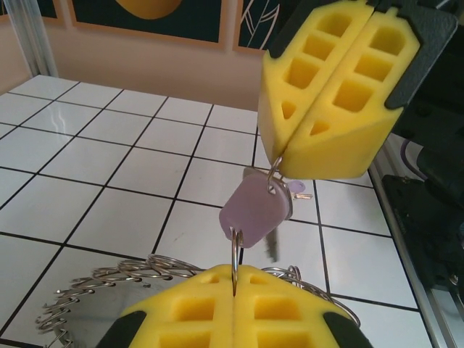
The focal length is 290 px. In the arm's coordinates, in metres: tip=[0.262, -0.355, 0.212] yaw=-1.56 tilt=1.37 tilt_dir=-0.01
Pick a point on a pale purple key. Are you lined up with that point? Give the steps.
Pale purple key: at (254, 210)
Where the gripper would land if it went straight down: below the image
Offset right in the image ~ 0.007 m
Offset up in the image ~ 0.025 m
Image right, in the arm's axes = (cos(yaw), sin(yaw)) = (cos(-1.56), sin(-1.56)) = (0.011, -1.000)
Image up, in the arm's axes = (-sin(yaw), cos(yaw)) = (1.000, 0.011)
Move = offset right * image right + offset up * image up = 0.007 * (0.011, -1.000) + 0.025 * (1.000, 0.011) = (0.025, -0.007) m
New position = tip + move = (0.262, -0.355) + (0.025, -0.007) = (0.287, -0.362) m
Distance to move = sqrt(0.025**2 + (-0.007)**2) = 0.026 m
Lined up (within 0.02 m)? 0.026 >= 0.02, so no
